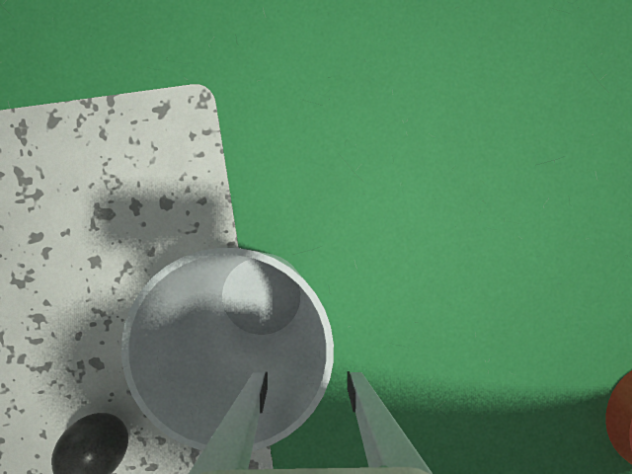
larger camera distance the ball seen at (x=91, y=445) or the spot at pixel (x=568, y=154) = spot at pixel (x=568, y=154)
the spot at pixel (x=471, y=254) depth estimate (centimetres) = 24.2
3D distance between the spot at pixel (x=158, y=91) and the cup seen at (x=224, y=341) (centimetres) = 17.8
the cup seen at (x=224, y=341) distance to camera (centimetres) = 21.1
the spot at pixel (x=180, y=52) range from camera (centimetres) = 22.8
